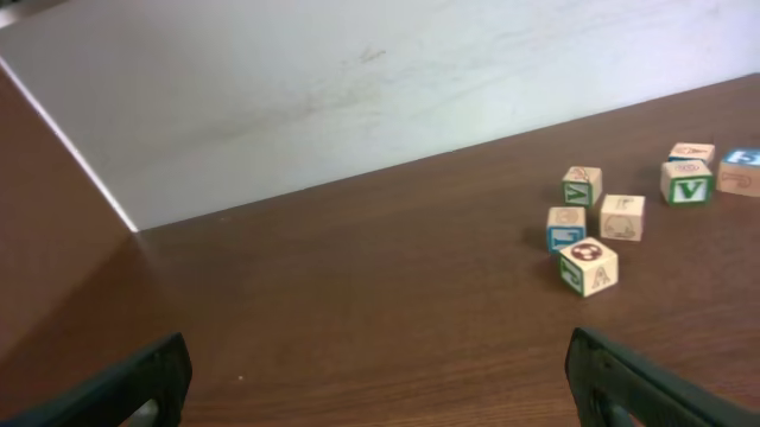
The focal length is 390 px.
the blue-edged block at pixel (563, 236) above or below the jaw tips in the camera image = above
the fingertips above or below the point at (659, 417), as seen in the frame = above
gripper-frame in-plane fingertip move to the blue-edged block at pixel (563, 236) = 16.2 centimetres to the right / 9.6 centimetres down
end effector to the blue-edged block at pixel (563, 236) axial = 22.7 centimetres
